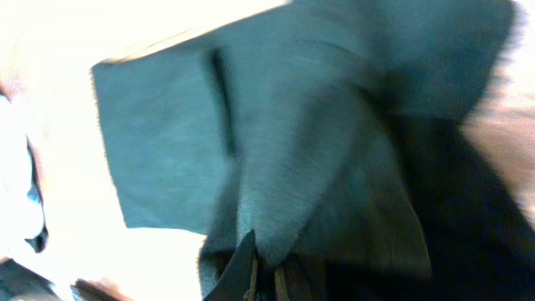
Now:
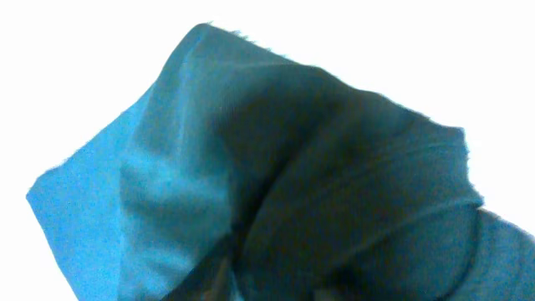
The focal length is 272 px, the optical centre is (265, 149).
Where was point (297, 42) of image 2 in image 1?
[149, 24]
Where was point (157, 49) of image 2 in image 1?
[95, 34]
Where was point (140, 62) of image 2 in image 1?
[90, 42]
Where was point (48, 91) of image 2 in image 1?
[58, 62]
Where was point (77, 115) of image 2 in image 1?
[71, 76]
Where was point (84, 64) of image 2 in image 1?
[68, 45]
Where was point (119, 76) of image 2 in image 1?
[83, 51]
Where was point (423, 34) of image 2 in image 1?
[200, 13]
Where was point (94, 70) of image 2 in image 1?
[73, 48]
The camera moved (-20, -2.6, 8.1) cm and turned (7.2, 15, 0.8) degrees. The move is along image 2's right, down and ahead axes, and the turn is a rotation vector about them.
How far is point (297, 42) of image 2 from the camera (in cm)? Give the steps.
In image 1: (149, 24)
Lens distortion: small
With the camera's turn undone = (149, 24) rotated by (-7.2, -15, -0.8) degrees = (59, 49)
Disparity in x = 59 - 297 = -238 px
Pixels from centre = 59 - 265 = -206 px
Depth = (focal length * move right - pixels from centre * move ahead) / disparity = (272 * (-20) - (-206) * 8.1) / (-238) = (-5440 - (-1668.6)) / (-238) = -3771.4 / (-238) = 15.8 cm
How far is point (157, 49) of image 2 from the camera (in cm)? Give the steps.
In image 1: (95, 34)
Lens distortion: small
With the camera's turn undone = (95, 34) rotated by (-7.2, -15, -0.8) degrees = (-15, 54)
Disparity in x = -15 - 157 = -172 px
Pixels from centre = -15 - 265 = -280 px
Depth = (focal length * move right - pixels from centre * move ahead) / disparity = (272 * (-20) - (-280) * 8.1) / (-172) = (-5440 - (-2268)) / (-172) = -3172 / (-172) = 18.4 cm
